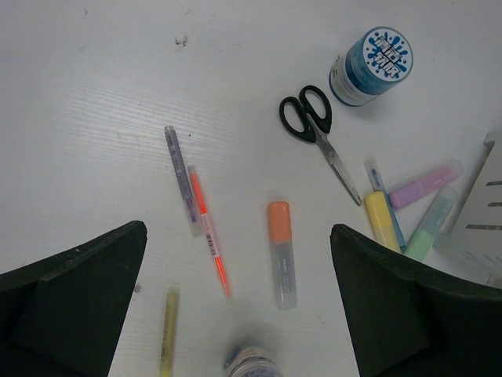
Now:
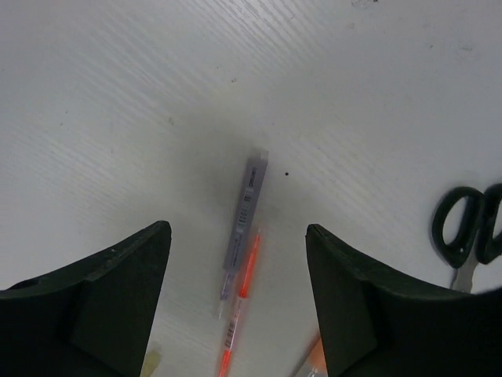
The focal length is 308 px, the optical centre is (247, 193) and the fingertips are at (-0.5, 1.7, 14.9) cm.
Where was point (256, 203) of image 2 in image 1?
[181, 153]
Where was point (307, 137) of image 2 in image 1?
[188, 112]
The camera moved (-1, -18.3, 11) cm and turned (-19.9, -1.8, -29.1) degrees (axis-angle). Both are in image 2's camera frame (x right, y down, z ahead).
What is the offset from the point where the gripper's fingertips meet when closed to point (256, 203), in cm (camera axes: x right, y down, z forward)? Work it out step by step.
Same point in image 1: (181, 153)
Lens distortion: small
With the camera's turn undone = (181, 153) rotated by (19.9, 1.8, 29.1) degrees = (243, 10)
Shift in y = 10 - 203 = -193 px
Pixels from centre = 10 - 193 = -183 px
Depth = (focal length * move down - pixels from centre * move ahead) / shift = (308 * (-18.3) - (-183) * 11) / (-193) = (-5636.4 - (-2013)) / (-193) = -3623.4 / (-193) = 18.8 cm
Right of the camera = (x - centre x) * depth / focal length = (256 - 247) * 18.8 / 308 = 0.5 cm
Down from the camera = (y - centre y) * depth / focal length = (203 - 193) * 18.8 / 308 = 0.6 cm
Offset = (right, down, depth) - fingertips = (0.5, 0.6, 18.8) - (-0.5, 1.7, 14.9) = (1.0, -1.1, 3.9) cm
If I closed now, would that point be between the fingertips? no
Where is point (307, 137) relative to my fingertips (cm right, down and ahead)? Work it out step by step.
Same point in image 1: (188, 112)
Lens distortion: small
With the camera's turn undone = (188, 112) rotated by (19.9, 1.8, 29.1) degrees = (273, -35)
Shift in y = -35 - 137 = -172 px
Pixels from centre = -35 - 193 = -228 px
Depth = (focal length * move down - pixels from centre * move ahead) / shift = (308 * (-18.3) - (-228) * 11) / (-172) = (-5636.4 - (-2508)) / (-172) = -3128.4 / (-172) = 18.2 cm
Right of the camera = (x - centre x) * depth / focal length = (307 - 247) * 18.2 / 308 = 3.5 cm
Down from the camera = (y - centre y) * depth / focal length = (137 - 193) * 18.2 / 308 = -3.3 cm
Offset = (right, down, depth) - fingertips = (3.5, -3.3, 18.2) - (-0.5, 1.7, 14.9) = (4.0, -5.0, 3.3) cm
If I closed now, would that point be between the fingertips? no
